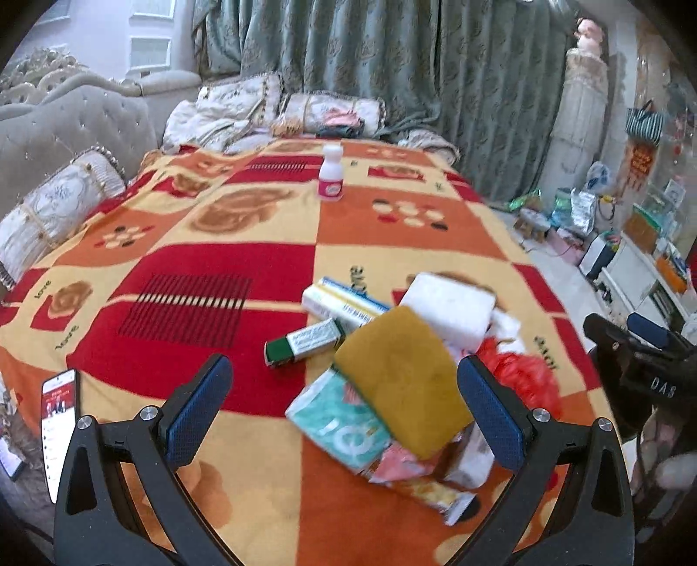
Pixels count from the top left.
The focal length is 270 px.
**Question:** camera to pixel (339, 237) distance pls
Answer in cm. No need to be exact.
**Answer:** It's 41 centimetres away.

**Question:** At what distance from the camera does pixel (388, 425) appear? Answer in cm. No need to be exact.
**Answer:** It's about 15 centimetres away.

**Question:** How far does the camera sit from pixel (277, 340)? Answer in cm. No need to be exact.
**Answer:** 23 centimetres from the camera.

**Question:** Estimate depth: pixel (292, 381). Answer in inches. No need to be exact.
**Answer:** About 9 inches.

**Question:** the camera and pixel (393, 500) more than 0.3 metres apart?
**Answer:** No.

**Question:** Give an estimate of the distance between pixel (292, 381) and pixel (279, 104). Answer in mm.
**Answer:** Close to 1850 millimetres.

